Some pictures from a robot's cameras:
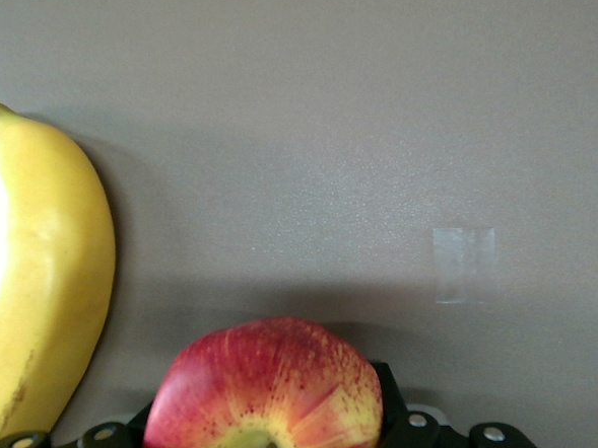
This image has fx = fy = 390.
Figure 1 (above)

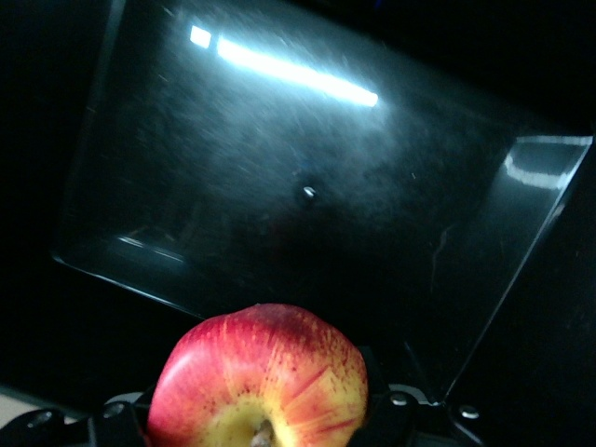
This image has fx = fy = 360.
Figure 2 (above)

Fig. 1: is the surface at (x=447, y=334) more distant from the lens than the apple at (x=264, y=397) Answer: Yes
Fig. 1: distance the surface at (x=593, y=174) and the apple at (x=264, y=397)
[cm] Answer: Looks like 14.8 cm.
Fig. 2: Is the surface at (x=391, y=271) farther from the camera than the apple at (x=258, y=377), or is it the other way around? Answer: Farther: the surface at (x=391, y=271)
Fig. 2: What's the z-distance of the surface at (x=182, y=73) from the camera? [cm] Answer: It's about 21.9 cm away.
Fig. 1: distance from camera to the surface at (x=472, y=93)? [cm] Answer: Roughly 15.9 cm.
